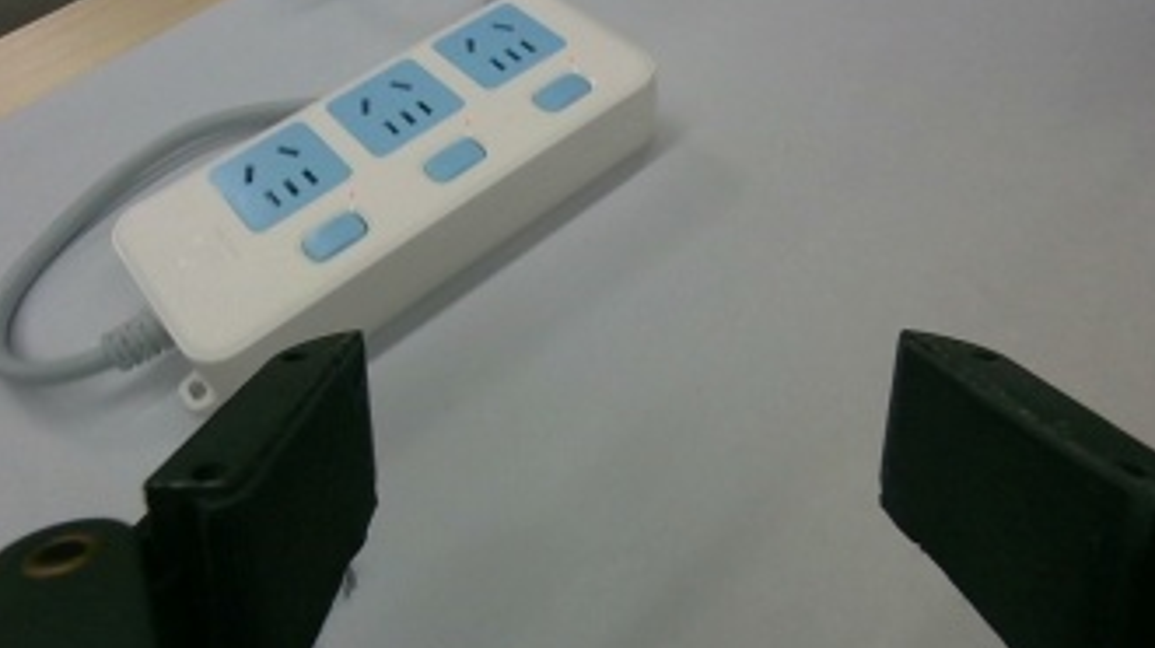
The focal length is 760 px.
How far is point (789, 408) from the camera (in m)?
0.209
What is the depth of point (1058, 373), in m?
0.210
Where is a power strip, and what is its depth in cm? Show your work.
Location: (299, 236)
Edges: (162, 319), (637, 50)
Apparent size = √((637 - 162)² + (319 - 50)²) = 546 px
True size ≈ 16.4 cm
Distance = focal length × true size / apparent size = 760 × 16.4 / 546 = 22.8 cm
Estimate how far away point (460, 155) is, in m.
0.227
